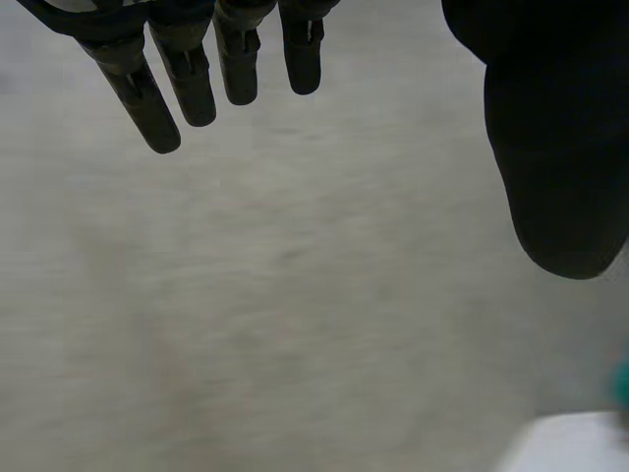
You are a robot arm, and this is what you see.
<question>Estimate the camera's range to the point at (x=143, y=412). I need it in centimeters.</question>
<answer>53.3 cm</answer>
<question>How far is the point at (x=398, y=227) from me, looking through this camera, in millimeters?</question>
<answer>890 mm</answer>
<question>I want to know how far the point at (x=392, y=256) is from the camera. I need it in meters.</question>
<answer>0.844 m</answer>
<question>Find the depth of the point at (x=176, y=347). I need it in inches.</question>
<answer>23.1 in</answer>
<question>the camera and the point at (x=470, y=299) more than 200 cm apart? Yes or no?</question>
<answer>no</answer>
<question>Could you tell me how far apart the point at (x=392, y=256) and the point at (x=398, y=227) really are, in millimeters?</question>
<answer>82 mm</answer>
